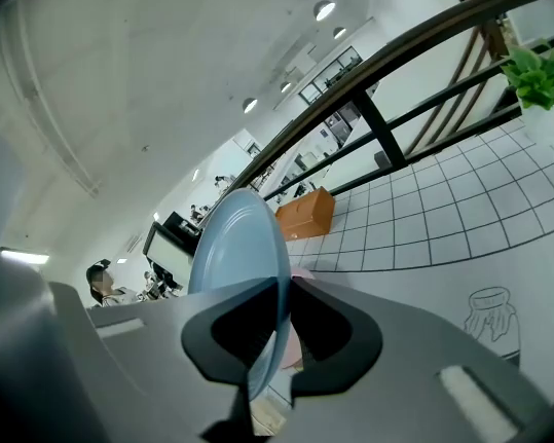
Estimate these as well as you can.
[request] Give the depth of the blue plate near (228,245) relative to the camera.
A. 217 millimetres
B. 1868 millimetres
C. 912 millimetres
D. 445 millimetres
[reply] A
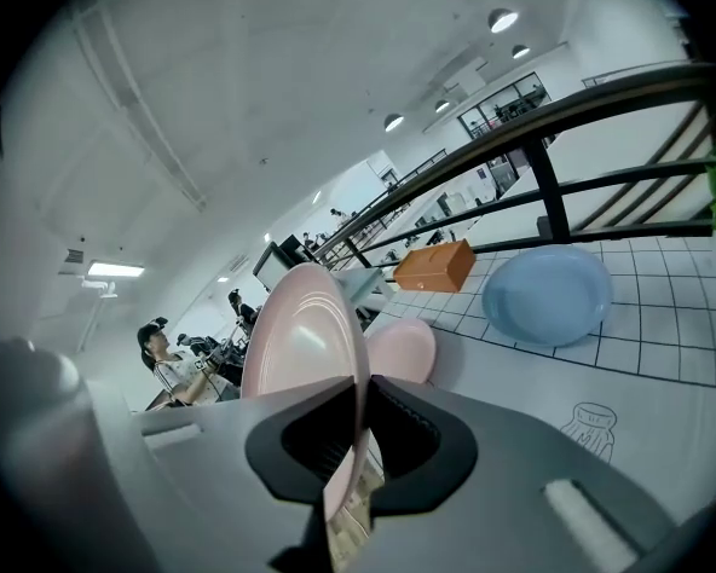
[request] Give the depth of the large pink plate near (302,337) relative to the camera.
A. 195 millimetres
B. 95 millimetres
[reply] A
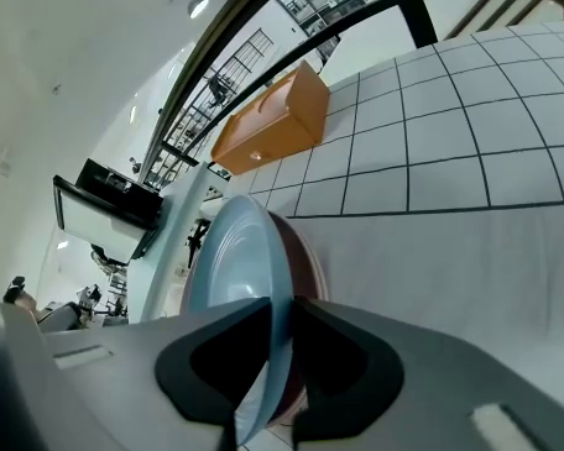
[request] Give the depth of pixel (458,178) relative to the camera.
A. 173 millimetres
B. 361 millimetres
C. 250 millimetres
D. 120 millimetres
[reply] D
